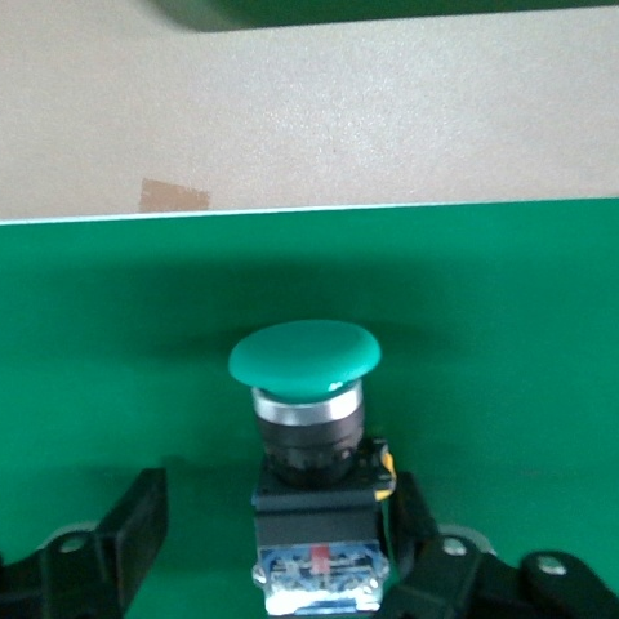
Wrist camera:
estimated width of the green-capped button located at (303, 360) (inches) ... 1.5
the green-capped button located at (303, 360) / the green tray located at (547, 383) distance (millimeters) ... 76
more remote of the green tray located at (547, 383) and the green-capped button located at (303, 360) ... green tray
